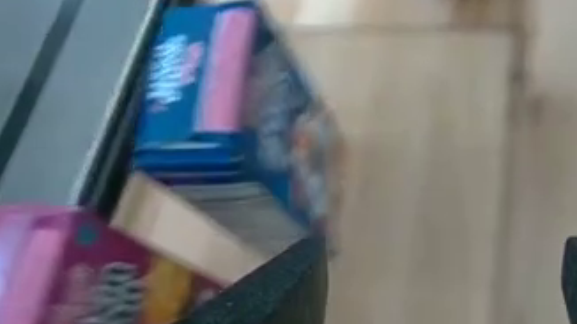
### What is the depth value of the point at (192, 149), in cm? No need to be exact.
21 cm

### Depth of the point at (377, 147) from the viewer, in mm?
322 mm

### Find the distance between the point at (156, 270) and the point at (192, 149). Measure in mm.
76 mm

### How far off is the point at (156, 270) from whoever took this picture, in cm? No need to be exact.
26 cm

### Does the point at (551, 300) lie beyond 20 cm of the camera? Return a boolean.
true

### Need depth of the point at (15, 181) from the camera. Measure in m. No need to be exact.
1.72 m

